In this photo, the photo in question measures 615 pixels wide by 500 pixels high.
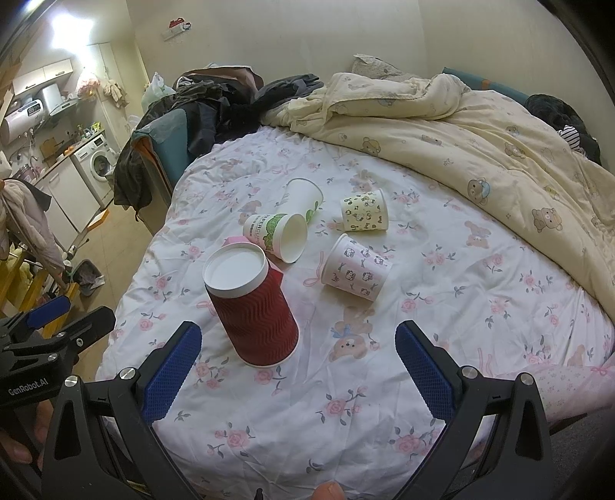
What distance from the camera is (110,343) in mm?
263

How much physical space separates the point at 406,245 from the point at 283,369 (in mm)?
250

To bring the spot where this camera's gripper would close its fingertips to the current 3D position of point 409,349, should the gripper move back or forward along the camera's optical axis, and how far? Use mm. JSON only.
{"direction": "back", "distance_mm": 37}

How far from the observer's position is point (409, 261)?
318 millimetres

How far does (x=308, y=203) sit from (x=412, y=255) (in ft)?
0.608

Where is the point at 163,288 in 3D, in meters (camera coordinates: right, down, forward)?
(-0.226, 0.055, 0.351)

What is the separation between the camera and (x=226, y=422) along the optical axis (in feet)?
0.645

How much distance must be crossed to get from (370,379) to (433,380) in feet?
0.549

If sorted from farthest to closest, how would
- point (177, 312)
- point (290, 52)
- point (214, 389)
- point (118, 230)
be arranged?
point (118, 230) > point (290, 52) > point (177, 312) > point (214, 389)

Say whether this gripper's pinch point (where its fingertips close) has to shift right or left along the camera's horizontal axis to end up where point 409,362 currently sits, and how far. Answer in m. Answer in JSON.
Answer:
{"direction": "right", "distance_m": 0.050}

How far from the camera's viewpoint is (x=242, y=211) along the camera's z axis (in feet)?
1.494

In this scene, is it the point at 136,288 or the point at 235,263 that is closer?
the point at 235,263

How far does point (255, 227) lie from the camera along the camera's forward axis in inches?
13.67

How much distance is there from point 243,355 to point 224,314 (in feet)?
0.248

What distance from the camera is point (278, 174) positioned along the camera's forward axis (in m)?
0.553

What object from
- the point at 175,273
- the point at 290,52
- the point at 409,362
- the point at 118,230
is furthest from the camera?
the point at 118,230

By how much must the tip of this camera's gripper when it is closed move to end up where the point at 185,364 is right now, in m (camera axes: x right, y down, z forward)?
(-0.051, 0.011, -0.041)

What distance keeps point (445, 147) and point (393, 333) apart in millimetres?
432

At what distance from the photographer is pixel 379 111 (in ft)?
1.659

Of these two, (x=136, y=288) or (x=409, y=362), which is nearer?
(x=409, y=362)

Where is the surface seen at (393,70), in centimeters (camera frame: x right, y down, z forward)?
(66.4, -129.7, 118.3)

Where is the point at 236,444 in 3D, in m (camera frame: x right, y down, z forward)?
(-0.061, 0.187, 0.174)

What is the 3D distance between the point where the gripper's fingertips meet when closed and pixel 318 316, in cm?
16.6

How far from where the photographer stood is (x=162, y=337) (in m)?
0.278

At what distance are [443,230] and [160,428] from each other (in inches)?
19.33

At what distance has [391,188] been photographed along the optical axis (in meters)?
0.433

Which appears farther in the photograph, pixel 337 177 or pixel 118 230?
pixel 118 230
